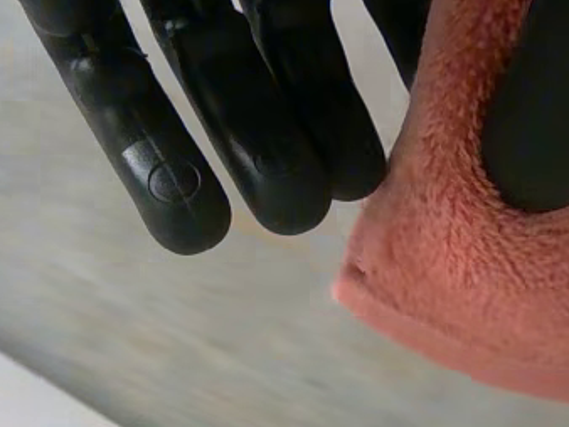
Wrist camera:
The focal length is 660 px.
How far from the camera would you say the surface at 54,74 is (centimeters)? Leave out the unit. -> 67.6
Now find how far the surface at 2,397 is from the surface at 226,358. I need it in centimeters. Leave out the unit. -> 19.8
Can you tell how far the surface at 157,350 is from the camera (centimeters)? Leave out the unit. -> 61.4
